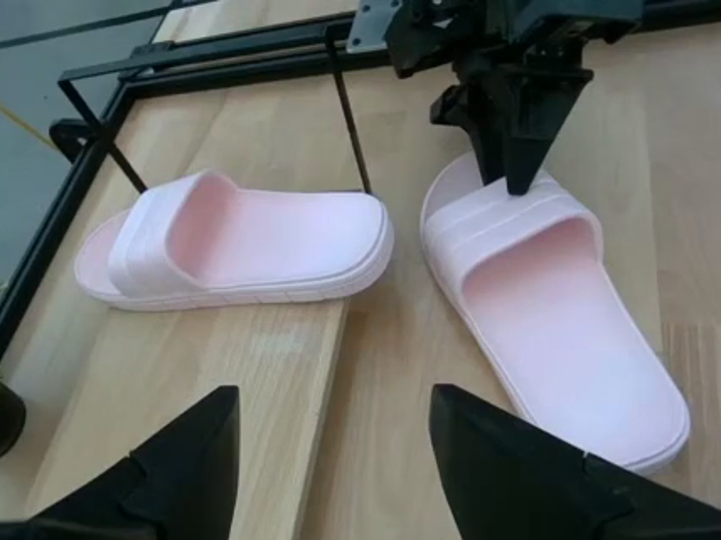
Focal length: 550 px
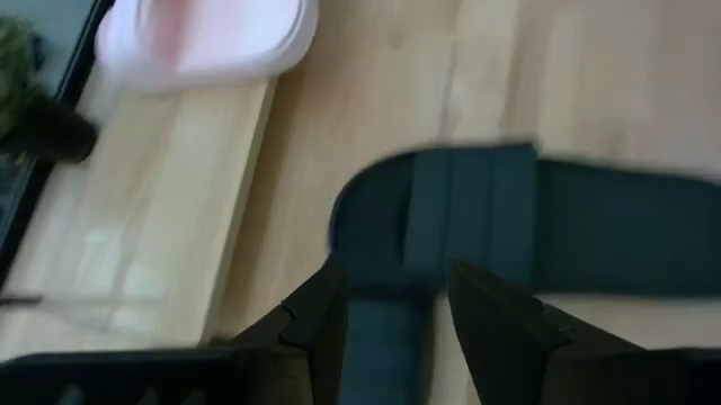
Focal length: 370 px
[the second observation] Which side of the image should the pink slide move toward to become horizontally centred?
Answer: right
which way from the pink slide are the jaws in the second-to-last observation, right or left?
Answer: left
